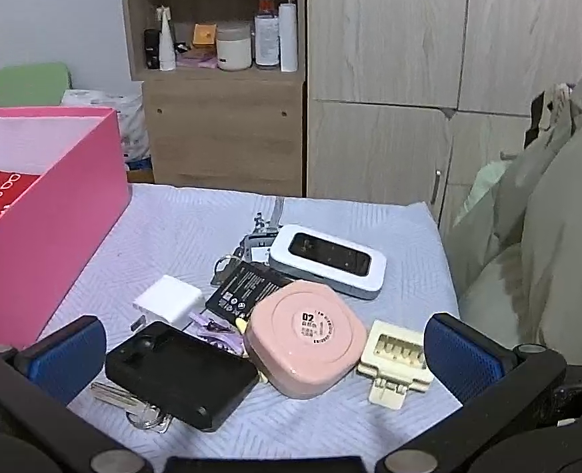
Query: Depth of the pink case seen at x=307, y=338 from the viewer? (in cm) Roughly is fine.
Result: 32
Query: farther from camera: the point at x=362, y=143 than the point at x=25, y=203? Reply YES or NO.
Result: YES
Query: Give the depth of the point at x=39, y=427 relative to the camera. (in cm) Roughly is fine.
Result: 6
Query: What's the distance from my viewpoint to the point at x=373, y=115? (in cm) Roughly is fine.
Result: 122
